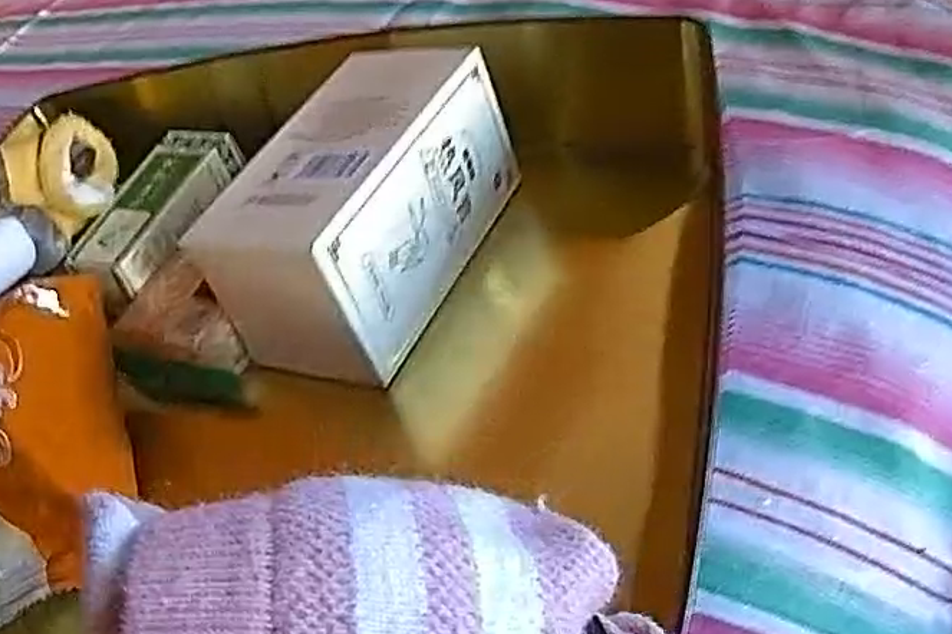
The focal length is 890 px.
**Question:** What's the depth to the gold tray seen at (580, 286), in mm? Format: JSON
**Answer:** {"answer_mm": 252}

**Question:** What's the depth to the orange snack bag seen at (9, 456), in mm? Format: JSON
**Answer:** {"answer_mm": 206}

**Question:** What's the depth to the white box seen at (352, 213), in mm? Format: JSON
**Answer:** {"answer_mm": 215}

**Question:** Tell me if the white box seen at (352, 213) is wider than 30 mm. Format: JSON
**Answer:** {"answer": true}

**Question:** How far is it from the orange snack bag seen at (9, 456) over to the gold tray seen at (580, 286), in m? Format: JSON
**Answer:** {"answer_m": 0.165}

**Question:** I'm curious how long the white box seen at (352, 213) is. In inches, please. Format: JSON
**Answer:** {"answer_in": 4.4}

